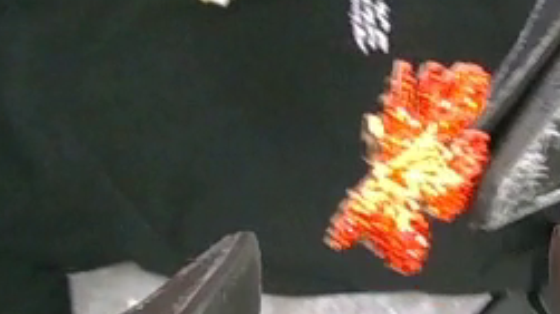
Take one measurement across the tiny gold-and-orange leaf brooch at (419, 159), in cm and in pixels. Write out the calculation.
Real size: about 4.2 cm
Opposite edges: (386, 261), (451, 66)
Size in the image = sqrt((451 - 386)^2 + (261 - 66)^2) = 206 px
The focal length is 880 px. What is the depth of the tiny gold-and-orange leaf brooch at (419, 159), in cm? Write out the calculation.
Depth = focal length * real size / size in the image = 880 * 4.2 / 206 = 17.9 cm
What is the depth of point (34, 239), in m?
0.36
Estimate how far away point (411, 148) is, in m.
0.17
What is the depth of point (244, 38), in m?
0.46
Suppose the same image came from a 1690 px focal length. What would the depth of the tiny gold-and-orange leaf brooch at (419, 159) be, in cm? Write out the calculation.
Depth = focal length * real size / size in the image = 1690 * 4.2 / 206 = 34.5 cm
